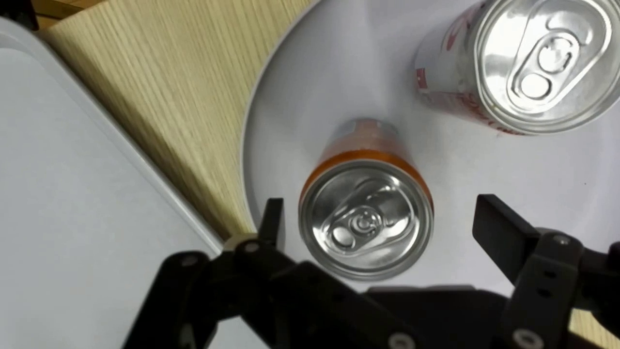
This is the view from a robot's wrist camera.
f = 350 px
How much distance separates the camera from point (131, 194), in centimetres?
That's 26.7 centimetres.
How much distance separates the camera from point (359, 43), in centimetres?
That's 22.1 centimetres.
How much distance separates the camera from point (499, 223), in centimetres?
That's 13.7 centimetres.
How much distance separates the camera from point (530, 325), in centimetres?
That's 7.2 centimetres.
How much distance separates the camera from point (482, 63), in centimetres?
That's 12.3 centimetres.
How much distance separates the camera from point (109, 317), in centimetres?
That's 30.2 centimetres.
